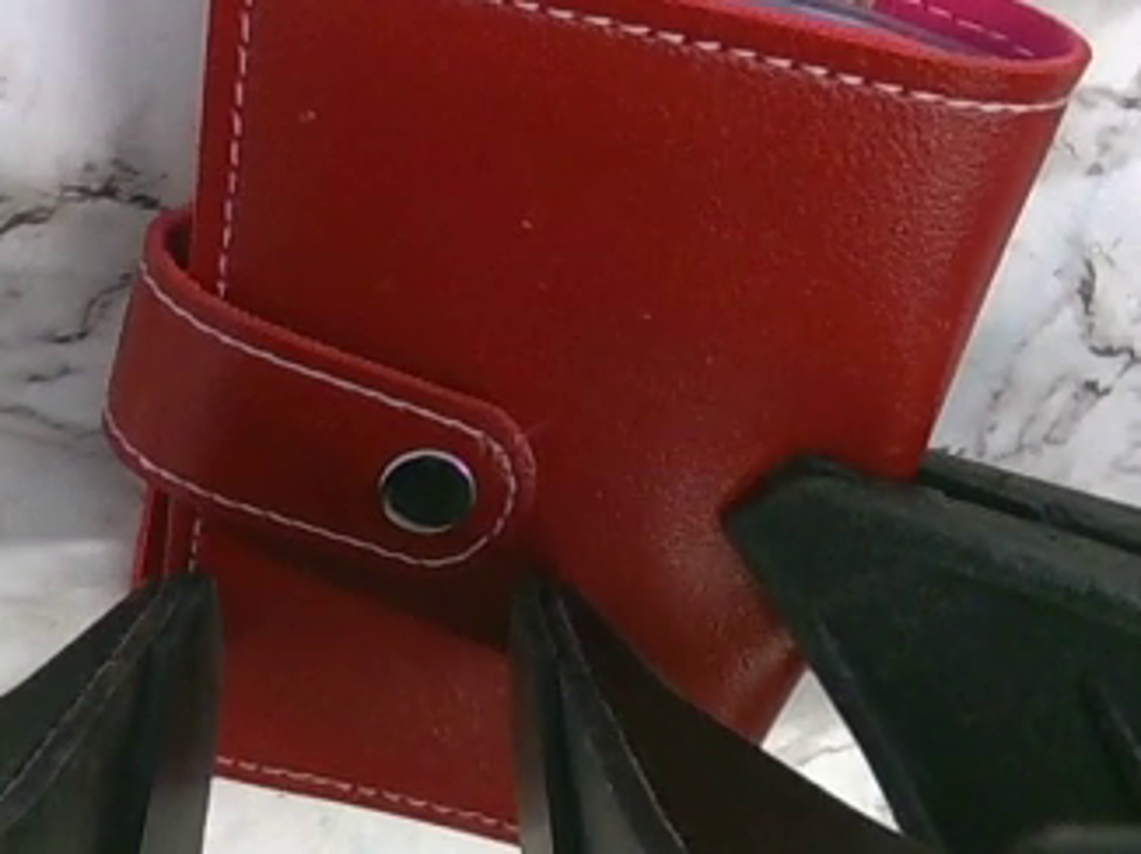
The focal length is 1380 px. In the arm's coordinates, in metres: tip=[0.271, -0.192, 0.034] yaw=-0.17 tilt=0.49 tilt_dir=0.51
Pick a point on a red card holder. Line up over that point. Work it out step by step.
Red card holder: at (547, 246)
Spot straight below the gripper: (356, 600)
Gap right in the picture: about 0.018 m
Gap up in the picture: about 0.043 m
Picture right, in the arm's axes = (cos(yaw), sin(yaw)) = (cos(-0.17), sin(-0.17)) = (0.986, -0.169)
Picture up, in the arm's axes = (-sin(yaw), cos(yaw)) = (0.169, 0.986)
Move = gap right * picture right + gap up * picture up = 0.018 * (0.986, -0.169) + 0.043 * (0.169, 0.986) = (0.025, 0.039) m
Target = tip + move = (0.271, -0.192) + (0.025, 0.039) = (0.296, -0.153) m
Length of the move = sqrt(0.025^2 + 0.039^2) = 0.046 m
Lined up to begin with (within 0.02 m)? 0.046 >= 0.02, so no
